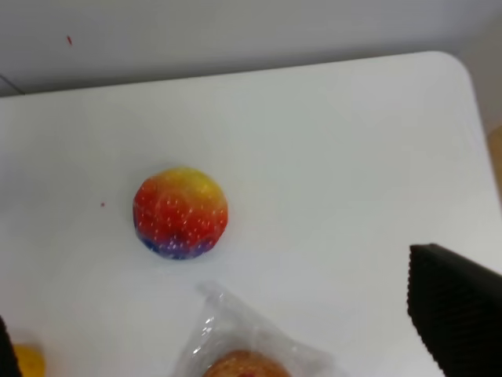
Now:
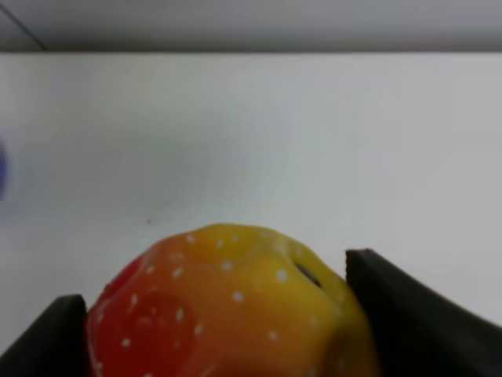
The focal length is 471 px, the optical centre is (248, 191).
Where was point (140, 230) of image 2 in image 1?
[107, 200]
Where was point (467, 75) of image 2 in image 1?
[336, 65]
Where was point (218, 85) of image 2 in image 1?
[156, 89]
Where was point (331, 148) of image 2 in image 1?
[243, 127]
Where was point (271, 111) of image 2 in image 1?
[197, 104]
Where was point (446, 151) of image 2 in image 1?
[325, 122]
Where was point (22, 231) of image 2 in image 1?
[20, 209]
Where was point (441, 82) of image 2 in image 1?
[318, 72]
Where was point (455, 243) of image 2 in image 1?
[336, 186]
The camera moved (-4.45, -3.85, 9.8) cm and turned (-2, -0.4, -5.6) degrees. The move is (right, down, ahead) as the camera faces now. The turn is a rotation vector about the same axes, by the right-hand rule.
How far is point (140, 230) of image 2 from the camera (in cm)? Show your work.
Same point in image 1: (107, 200)
Lens distortion: small
With the camera's turn undone = (107, 200) rotated by (2, 0.4, 5.6) degrees = (111, 170)
Shift in y = 170 - 230 = -60 px
Pixels from centre = 170 - 191 = -21 px
Depth = (focal length * move down - pixels from centre * move ahead) / shift = (471 * (-3.85) - (-21) * 9.8) / (-60) = (-1813.35 - (-205.8)) / (-60) = -1607.55 / (-60) = 26.8 cm
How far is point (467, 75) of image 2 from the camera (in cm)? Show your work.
Same point in image 1: (336, 65)
Lens distortion: small
With the camera's turn undone = (336, 65) rotated by (2, 0.4, 5.6) degrees = (353, 57)
Shift in x = 353 - 467 = -114 px
Pixels from centre = 353 - 248 = 105 px
Depth = (focal length * move right - pixels from centre * move ahead) / shift = (471 * (-4.45) - 105 * 9.8) / (-114) = (-2095.95 - 1029) / (-114) = -3124.95 / (-114) = 27.4 cm
